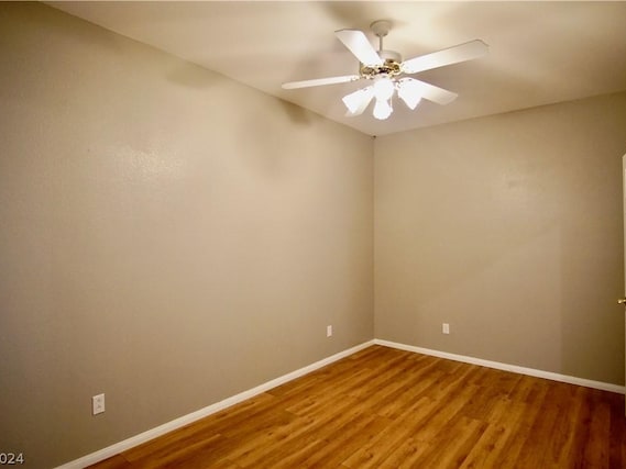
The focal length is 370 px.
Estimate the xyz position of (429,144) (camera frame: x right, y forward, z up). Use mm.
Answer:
(1388, 4399, 1075)

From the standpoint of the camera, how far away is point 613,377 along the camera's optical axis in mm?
3328

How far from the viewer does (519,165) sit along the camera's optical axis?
150 inches

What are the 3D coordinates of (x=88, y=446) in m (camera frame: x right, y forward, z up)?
(-1.37, 2.22, -1.29)

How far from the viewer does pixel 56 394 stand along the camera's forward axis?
6.85 ft

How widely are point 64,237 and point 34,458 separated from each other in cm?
123

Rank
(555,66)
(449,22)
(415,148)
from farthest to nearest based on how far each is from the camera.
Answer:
1. (415,148)
2. (555,66)
3. (449,22)

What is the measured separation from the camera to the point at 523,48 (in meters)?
2.55

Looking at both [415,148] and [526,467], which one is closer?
[526,467]

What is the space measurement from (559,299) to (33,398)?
4232 millimetres

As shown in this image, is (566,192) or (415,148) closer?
(566,192)

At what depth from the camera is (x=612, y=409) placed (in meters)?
2.99

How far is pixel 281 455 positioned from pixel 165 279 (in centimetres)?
141

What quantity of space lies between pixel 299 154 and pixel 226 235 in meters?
1.23

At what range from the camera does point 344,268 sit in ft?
14.2

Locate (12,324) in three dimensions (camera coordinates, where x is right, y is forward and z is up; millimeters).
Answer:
(-1602, 1937, -481)

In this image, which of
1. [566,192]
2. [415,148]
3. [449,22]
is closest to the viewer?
[449,22]

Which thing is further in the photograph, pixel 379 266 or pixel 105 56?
pixel 379 266

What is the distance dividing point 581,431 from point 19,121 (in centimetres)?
412

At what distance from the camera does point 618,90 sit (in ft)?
10.8

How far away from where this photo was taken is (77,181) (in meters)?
2.18

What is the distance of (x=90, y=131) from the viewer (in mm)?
2243

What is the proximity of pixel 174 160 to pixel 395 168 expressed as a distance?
9.44 ft
